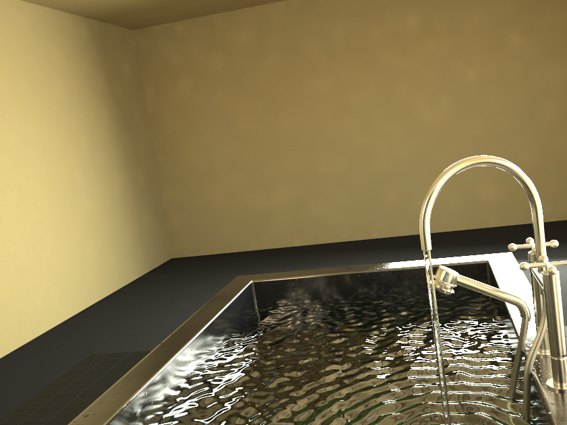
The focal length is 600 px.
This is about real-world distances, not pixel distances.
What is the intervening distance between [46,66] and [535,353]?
16.2 feet

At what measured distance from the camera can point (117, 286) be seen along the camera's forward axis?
5.90 meters

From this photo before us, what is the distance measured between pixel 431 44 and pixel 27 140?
12.9 ft

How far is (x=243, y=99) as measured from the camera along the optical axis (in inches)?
259

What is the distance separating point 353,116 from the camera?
6324 mm

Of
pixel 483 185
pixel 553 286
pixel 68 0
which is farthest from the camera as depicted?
pixel 483 185

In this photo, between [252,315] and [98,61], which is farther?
[98,61]

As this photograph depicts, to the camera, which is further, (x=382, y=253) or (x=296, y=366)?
(x=382, y=253)

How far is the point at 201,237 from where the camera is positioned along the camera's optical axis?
22.9 ft

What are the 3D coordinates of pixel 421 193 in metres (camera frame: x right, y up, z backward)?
(1.46, 0.20, -6.29)

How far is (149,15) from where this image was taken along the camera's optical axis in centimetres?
613

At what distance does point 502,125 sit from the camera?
599cm

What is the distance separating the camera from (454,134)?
20.0 ft

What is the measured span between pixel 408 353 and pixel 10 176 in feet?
12.6

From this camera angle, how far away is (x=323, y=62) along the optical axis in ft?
20.7

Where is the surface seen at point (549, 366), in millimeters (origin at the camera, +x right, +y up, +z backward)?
(551, -320, -1238)

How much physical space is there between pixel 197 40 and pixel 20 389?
4213 millimetres

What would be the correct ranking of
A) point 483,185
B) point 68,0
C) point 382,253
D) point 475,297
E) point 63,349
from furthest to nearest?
1. point 483,185
2. point 382,253
3. point 68,0
4. point 63,349
5. point 475,297

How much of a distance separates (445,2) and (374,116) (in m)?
1.34

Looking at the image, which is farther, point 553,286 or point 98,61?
point 98,61

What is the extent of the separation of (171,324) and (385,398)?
3.26 metres

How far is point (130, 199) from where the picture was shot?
6310 millimetres

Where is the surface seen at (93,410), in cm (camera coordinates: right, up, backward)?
(-43, -45, -137)
